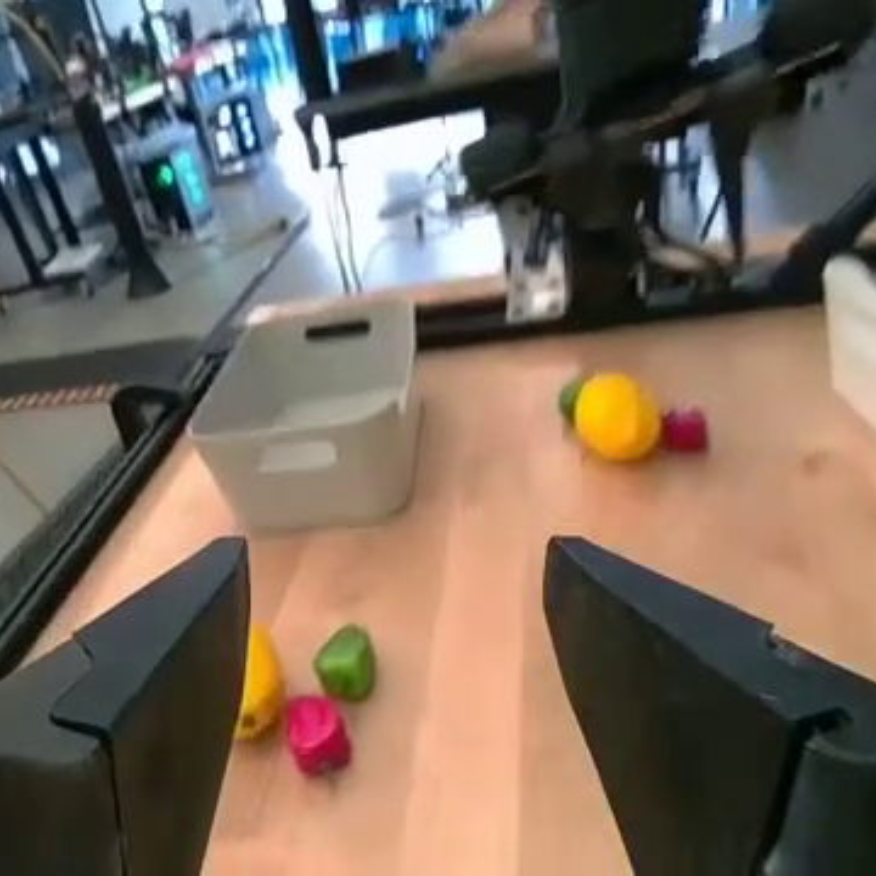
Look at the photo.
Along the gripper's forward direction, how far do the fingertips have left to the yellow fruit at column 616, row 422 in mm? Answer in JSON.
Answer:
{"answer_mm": 376}
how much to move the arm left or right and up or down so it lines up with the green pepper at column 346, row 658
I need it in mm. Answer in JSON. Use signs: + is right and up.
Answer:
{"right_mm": -5, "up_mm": -176}
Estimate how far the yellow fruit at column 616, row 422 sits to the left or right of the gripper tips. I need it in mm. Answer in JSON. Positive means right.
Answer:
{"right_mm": 165}
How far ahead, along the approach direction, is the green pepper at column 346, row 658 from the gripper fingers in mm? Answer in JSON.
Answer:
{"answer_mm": 236}
